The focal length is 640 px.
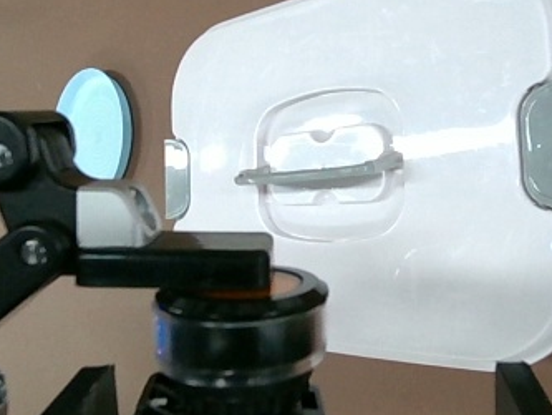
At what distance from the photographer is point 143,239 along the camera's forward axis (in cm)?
12.7

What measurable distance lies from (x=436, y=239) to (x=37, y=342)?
0.815 metres

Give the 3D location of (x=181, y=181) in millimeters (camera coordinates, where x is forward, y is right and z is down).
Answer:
(520, -73, -21)

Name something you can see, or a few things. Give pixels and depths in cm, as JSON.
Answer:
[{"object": "orange switch", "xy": [237, 380], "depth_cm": 11.6}, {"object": "white lidded box", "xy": [395, 122], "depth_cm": 38.0}]

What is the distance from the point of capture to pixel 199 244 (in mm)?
123

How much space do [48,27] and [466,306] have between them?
2.821 ft

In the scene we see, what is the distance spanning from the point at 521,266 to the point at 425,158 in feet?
0.271

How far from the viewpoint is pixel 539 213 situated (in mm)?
315

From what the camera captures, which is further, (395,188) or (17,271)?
(395,188)

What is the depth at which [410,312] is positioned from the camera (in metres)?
0.376

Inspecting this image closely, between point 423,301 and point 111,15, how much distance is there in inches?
26.48

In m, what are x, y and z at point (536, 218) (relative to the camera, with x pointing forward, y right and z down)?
(0.317, 0.133, 0.006)

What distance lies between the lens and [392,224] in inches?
15.10

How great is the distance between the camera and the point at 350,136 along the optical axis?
40.4 centimetres

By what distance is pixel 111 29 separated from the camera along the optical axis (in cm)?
87.8

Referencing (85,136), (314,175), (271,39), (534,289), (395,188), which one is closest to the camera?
(534,289)

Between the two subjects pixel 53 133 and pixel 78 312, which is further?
pixel 78 312

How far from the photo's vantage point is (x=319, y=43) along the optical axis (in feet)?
1.376
